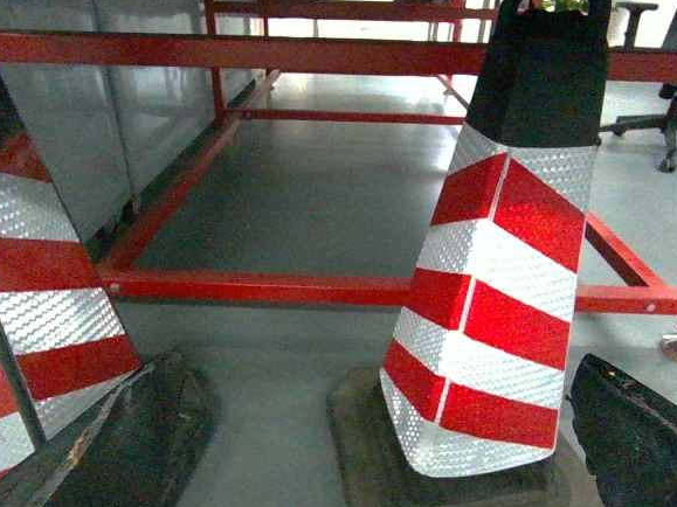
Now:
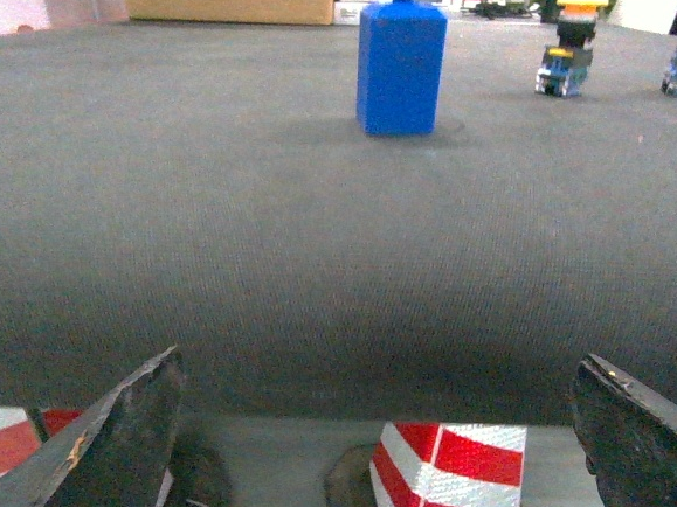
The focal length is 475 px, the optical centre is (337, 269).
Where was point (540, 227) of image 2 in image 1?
out of view
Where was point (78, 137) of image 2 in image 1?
out of view
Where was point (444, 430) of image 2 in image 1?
[478, 282]
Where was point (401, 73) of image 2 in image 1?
out of view
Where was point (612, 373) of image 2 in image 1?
on the gripper
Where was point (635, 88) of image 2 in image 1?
out of view
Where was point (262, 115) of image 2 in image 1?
out of view
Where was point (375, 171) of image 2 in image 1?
out of view
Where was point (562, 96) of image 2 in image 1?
out of view
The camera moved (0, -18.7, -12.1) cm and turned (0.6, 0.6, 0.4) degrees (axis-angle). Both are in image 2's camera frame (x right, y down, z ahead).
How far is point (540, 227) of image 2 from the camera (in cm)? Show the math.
Match in image 1: out of view, so can't triangulate
Depth ≈ 20.4 cm
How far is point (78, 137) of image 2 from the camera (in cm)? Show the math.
Match in image 1: out of view, so can't triangulate
Depth ≈ 29.7 cm
